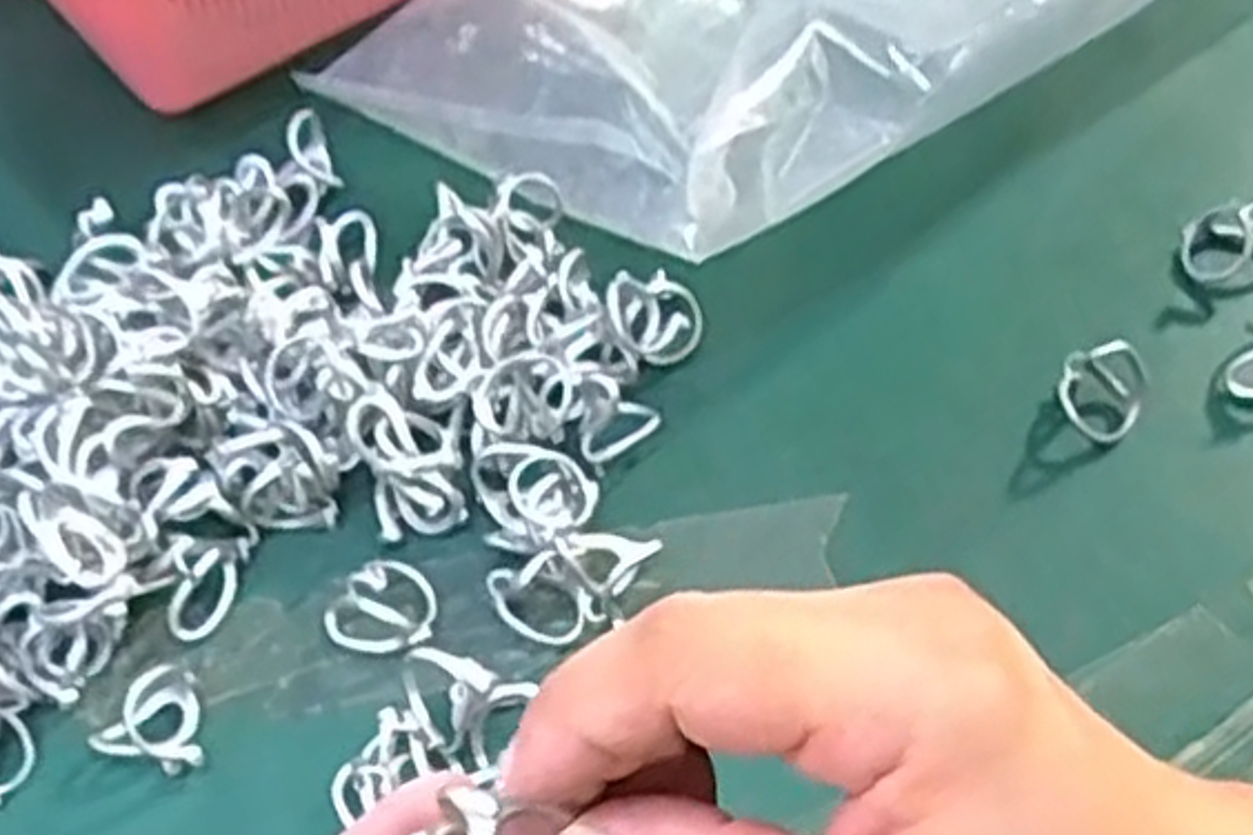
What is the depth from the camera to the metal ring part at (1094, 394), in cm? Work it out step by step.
Opposite edges: (1105, 341), (1104, 451)
True size parallel to the image plane ≈ 3.0 cm
Size in pixels = √((1105 − 1104)² + (451 − 341)²) = 110 px
Focal length ≈ 1410 px
Depth = focal length × true size / size in pixels = 1410 × 3.0 / 110 = 38.5 cm
